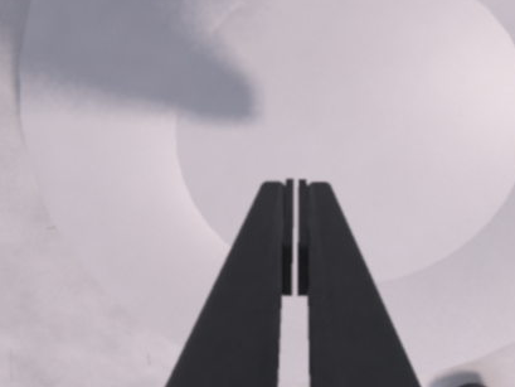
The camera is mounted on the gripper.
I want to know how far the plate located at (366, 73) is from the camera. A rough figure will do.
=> 16cm
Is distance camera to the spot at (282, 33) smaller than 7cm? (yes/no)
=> no
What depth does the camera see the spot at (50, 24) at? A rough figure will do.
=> 15cm
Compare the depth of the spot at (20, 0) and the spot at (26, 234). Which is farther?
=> the spot at (26, 234)
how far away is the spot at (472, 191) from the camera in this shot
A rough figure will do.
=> 18cm
